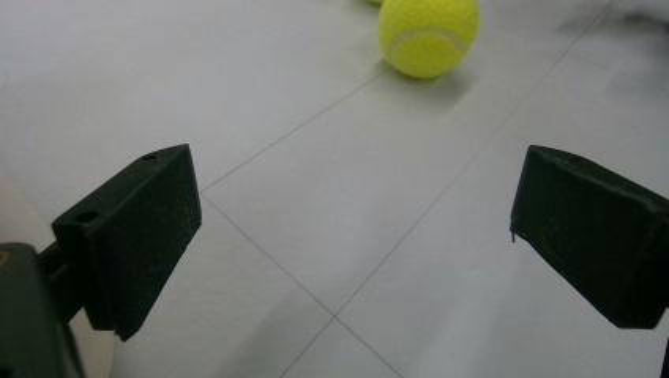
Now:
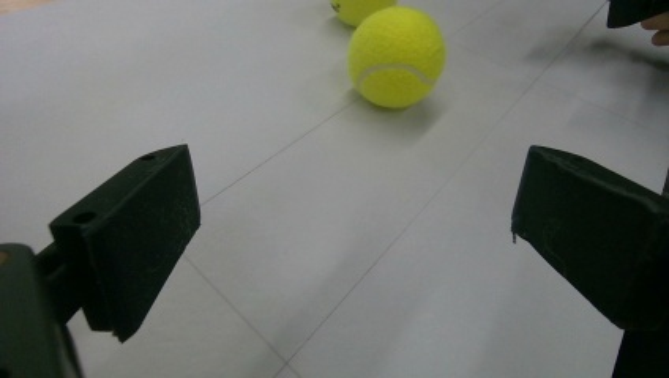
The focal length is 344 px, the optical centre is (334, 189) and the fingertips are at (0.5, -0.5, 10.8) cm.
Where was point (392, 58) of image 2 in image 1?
[427, 22]
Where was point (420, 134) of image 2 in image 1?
[449, 107]
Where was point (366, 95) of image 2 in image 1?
[397, 64]
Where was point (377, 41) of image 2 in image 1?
[412, 5]
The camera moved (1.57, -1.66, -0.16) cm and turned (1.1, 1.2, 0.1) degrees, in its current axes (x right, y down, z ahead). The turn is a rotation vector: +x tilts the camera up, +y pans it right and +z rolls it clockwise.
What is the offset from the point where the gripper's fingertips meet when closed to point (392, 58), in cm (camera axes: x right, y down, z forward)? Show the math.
In image 1: (427, 22)
Lens distortion: small
Without the rotation = (427, 22) rotated by (-1.1, -1.2, -0.1) degrees = (418, 31)
Disparity in y = 31 - 58 = -27 px
Pixels from centre = 31 - 189 = -158 px
Depth = (focal length * move down - pixels from centre * move ahead) / disparity = (344 * (-1.66) - (-158) * (-0.16)) / (-27) = (-571.04 - 25.28) / (-27) = -596.32 / (-27) = 22.1 cm
Right of the camera = (x - centre x) * depth / focal length = (392 - 334) * 22.1 / 344 = 3.7 cm
Down from the camera = (y - centre y) * depth / focal length = (58 - 189) * 22.1 / 344 = -8.4 cm
From the fingertips = (right, down, depth) - fingertips = (3.7, -8.4, 22.1) - (0.5, -0.5, 10.8) = (3.2, -7.9, 11.3) cm
If I closed now, would that point be between the fingertips? no
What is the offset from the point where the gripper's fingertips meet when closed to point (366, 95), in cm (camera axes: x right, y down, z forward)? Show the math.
In image 1: (397, 64)
Lens distortion: small
Without the rotation = (397, 64) rotated by (-1.1, -1.2, -0.1) degrees = (389, 72)
Disparity in x = 389 - 366 = 23 px
Pixels from centre = 389 - 334 = 55 px
Depth = (focal length * move right - pixels from centre * move ahead) / disparity = (344 * 1.57 - 55 * (-0.16)) / 23 = (540.08 - (-8.8)) / 23 = 548.88 / 23 = 23.9 cm
Right of the camera = (x - centre x) * depth / focal length = (366 - 334) * 23.9 / 344 = 2.2 cm
Down from the camera = (y - centre y) * depth / focal length = (95 - 189) * 23.9 / 344 = -6.5 cm
From the fingertips = (right, down, depth) - fingertips = (2.2, -6.5, 23.9) - (0.5, -0.5, 10.8) = (1.7, -6.0, 13.1) cm
If I closed now, would that point be between the fingertips? no
